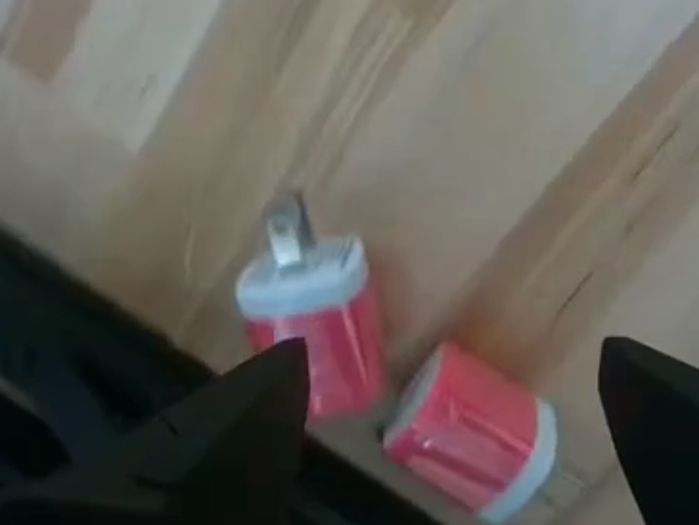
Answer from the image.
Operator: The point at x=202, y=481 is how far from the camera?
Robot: Roughly 6.4 cm from the viewpoint.
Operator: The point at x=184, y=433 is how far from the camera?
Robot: Roughly 7.1 cm from the viewpoint.
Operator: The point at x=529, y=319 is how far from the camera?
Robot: Roughly 15.6 cm from the viewpoint.
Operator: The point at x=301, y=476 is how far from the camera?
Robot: Roughly 17.1 cm from the viewpoint.
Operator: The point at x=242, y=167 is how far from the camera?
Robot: Roughly 15.5 cm from the viewpoint.
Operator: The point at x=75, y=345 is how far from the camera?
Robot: Roughly 16.5 cm from the viewpoint.
